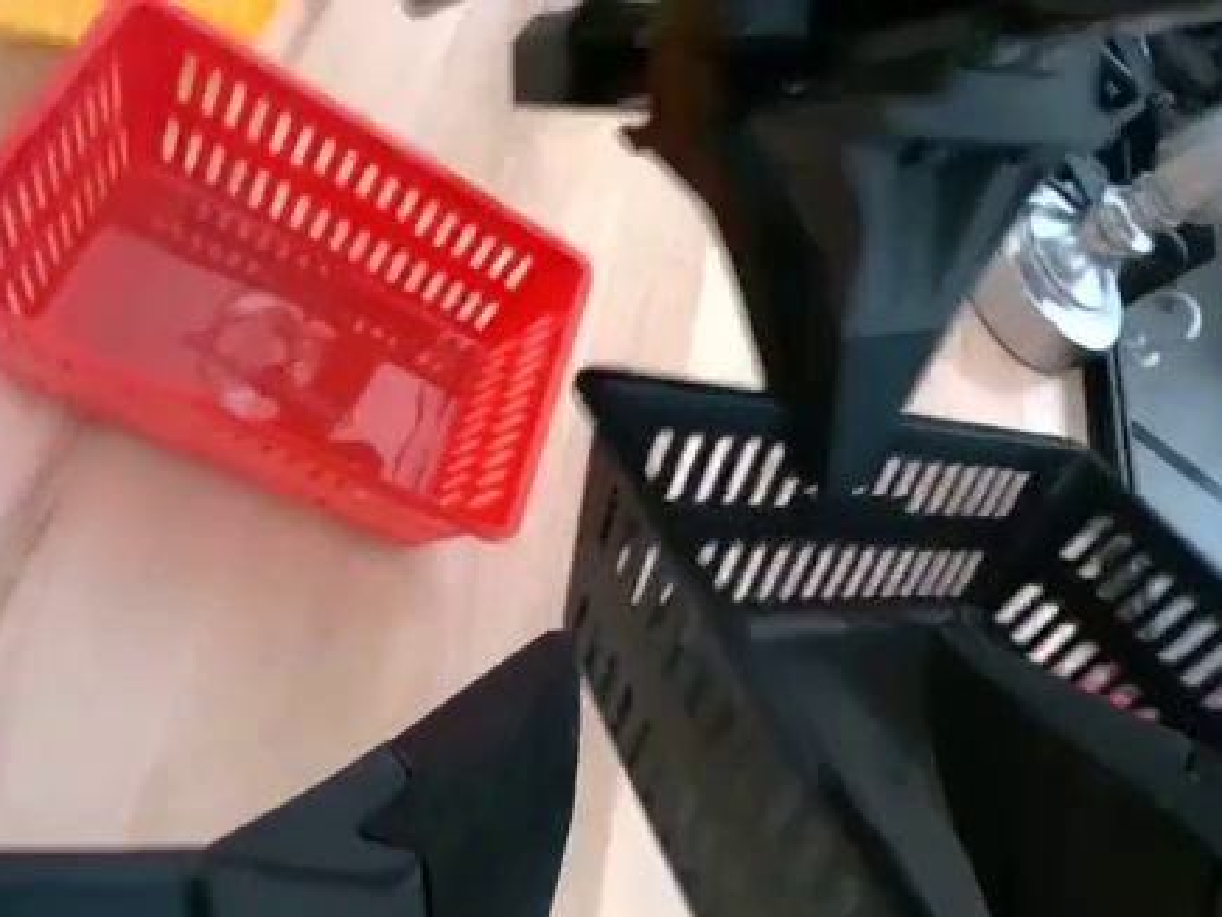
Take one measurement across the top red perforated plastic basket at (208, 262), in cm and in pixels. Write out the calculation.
Actual size ~ 11.3 cm
Edge pixels: (177, 447), (371, 126)
Size in the image = sqrt((371 - 177)**2 + (447 - 126)**2) = 375 px
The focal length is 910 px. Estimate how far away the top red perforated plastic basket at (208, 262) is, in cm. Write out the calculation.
Distance from the camera = focal length * actual size / size in the image = 910 * 11.3 / 375 = 27.4 cm
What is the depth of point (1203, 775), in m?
0.07
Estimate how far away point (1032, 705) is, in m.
0.08
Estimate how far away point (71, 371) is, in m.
0.22
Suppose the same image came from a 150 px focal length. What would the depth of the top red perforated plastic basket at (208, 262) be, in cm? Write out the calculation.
Distance from the camera = focal length * actual size / size in the image = 150 * 11.3 / 375 = 4.5 cm
